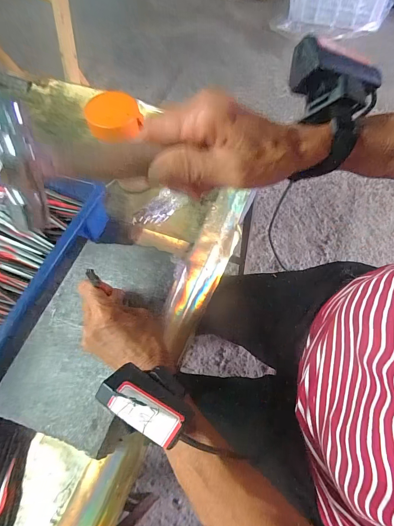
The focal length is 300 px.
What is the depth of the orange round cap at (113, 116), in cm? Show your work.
Edge pixels: (84, 117), (143, 117)
True size: about 7.9 cm
Size in pixels = 143 - 84 = 59 px
Distance from the camera = focal length * true size / size in pixels = 300 * 7.9 / 59 = 40.2 cm
